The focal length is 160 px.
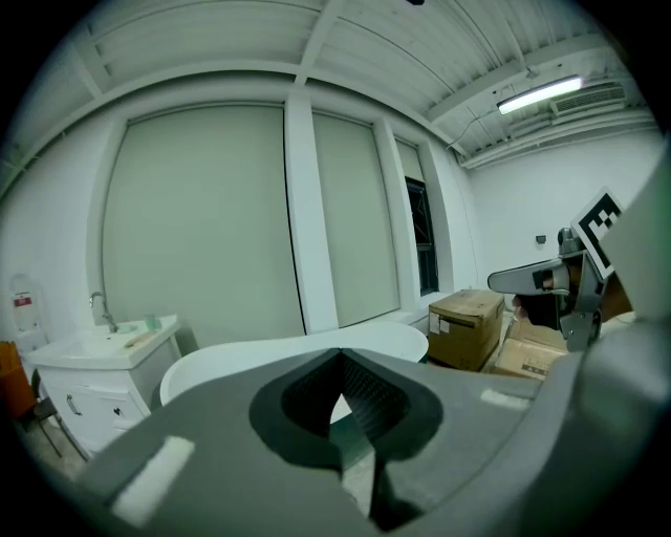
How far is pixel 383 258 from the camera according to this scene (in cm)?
145.8

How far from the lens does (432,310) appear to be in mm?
1143

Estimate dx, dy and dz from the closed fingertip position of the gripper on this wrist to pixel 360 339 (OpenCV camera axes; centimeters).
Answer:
(13.8, 41.0, 90.4)

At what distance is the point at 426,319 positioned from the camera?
1482 millimetres

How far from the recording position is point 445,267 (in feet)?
5.984

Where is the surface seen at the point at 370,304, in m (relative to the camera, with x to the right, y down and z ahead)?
(0.289, 0.307, 1.392)

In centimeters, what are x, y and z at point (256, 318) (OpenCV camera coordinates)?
(-55.7, 32.5, 98.4)

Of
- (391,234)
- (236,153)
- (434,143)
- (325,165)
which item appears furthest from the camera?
(434,143)

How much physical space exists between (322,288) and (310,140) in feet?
3.743

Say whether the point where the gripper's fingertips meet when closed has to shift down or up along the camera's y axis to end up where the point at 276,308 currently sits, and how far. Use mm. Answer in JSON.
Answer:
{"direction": "down", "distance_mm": 214}

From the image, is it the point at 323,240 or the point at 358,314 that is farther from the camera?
the point at 358,314

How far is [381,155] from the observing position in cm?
143.1

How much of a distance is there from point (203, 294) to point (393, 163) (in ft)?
6.298

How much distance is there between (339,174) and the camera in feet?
4.120

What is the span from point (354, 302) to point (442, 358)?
884mm

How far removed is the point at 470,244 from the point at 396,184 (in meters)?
1.628

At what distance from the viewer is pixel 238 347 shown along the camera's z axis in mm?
735

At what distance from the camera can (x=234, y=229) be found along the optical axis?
3.016 ft

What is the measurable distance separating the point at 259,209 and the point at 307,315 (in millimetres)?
800

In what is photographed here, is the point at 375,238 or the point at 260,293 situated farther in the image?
the point at 375,238

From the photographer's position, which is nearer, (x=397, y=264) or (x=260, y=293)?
(x=260, y=293)

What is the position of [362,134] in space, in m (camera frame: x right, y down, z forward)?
(0.252, -1.443, 1.371)

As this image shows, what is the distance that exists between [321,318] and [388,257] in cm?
87.2

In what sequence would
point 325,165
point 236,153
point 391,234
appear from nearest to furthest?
point 236,153 → point 325,165 → point 391,234

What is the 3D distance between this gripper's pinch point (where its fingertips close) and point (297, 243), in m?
0.965

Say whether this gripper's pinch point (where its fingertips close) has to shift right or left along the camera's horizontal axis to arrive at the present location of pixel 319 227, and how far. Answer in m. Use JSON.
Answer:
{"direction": "left", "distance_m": 0.137}

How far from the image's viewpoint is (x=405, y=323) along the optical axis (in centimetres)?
135.8
